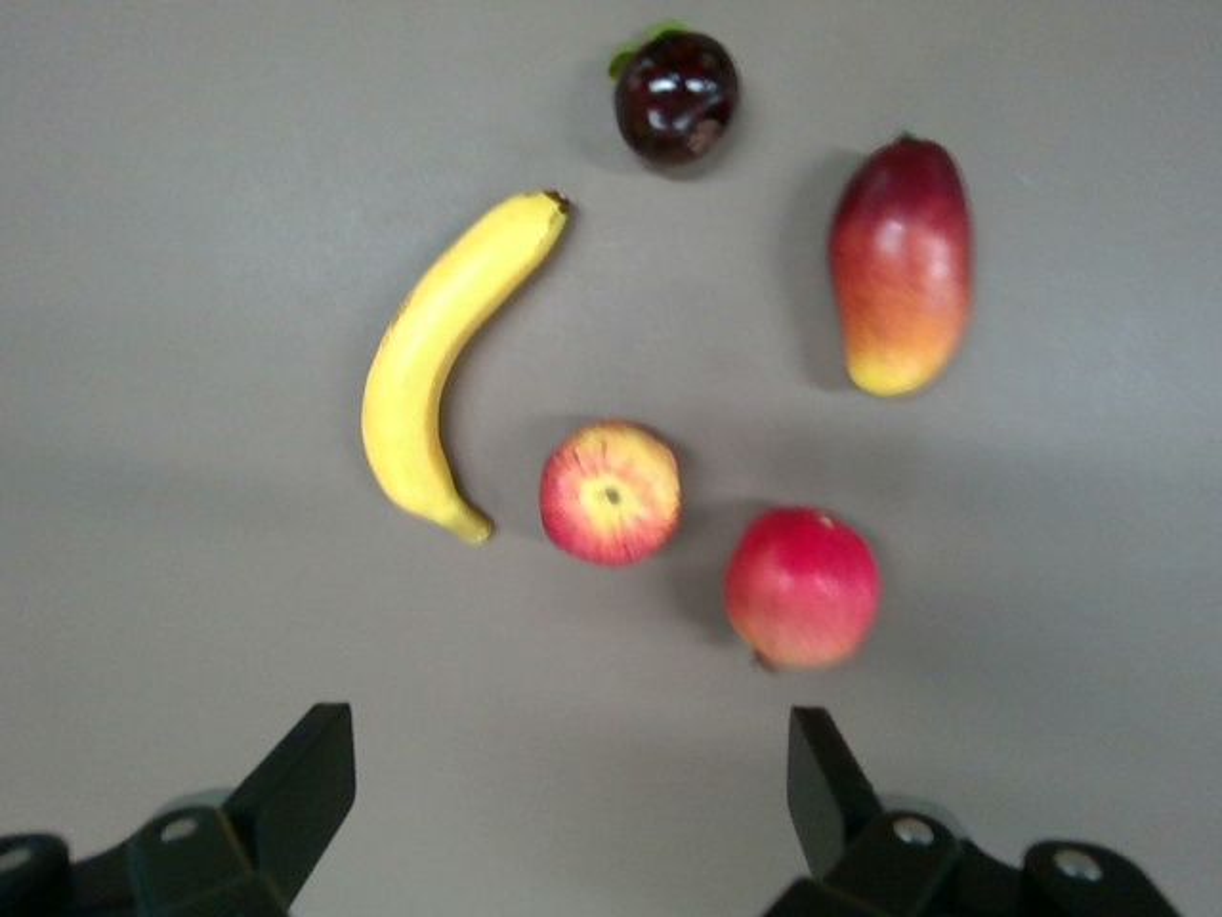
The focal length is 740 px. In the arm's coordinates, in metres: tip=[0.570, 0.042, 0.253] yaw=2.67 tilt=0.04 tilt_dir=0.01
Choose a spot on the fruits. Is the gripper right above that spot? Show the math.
Fruits: pixel (610, 497)
Spot straight below the gripper: (612, 549)
Offset right in the picture ≈ -0.001 m
Offset up in the picture ≈ 0.026 m
Picture right, in the arm's axes = (cos(yaw), sin(yaw)) = (cos(2.67), sin(2.67)) = (-0.891, 0.454)
Picture up, in the arm's axes = (-sin(yaw), cos(yaw)) = (-0.454, -0.891)
Move = offset right · picture right + offset up · picture up = -0.001 · (-0.891, 0.454) + 0.026 · (-0.454, -0.891) = (-0.011, -0.024) m
Target = tip + move = (0.570, 0.042) + (-0.011, -0.024) = (0.559, 0.018) m
Length of the move = √((-0.011)² + (-0.024)²) = 0.026 m
Lined up (within 0.02 m)? 0.026 ≥ 0.02, so no
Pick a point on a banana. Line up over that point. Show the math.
Banana: pixel (443, 365)
Spot straight below the gripper: (612, 549)
Offset right in the picture ≈ -0.088 m
Offset up in the picture ≈ 0.091 m
Picture right, in the arm's axes = (cos(yaw), sin(yaw)) = (cos(2.67), sin(2.67)) = (-0.891, 0.454)
Picture up, in the arm's axes = (-sin(yaw), cos(yaw)) = (-0.454, -0.891)
Move = offset right · picture right + offset up · picture up = -0.088 · (-0.891, 0.454) + 0.091 · (-0.454, -0.891) = (0.037, -0.121) m
Target = tip + move = (0.570, 0.042) + (0.037, -0.121) = (0.607, -0.079) m
Length of the move = √(0.037² + (-0.121)²) = 0.127 m
Lined up already (within 0.02 m)? 0.127 ≥ 0.02, so no
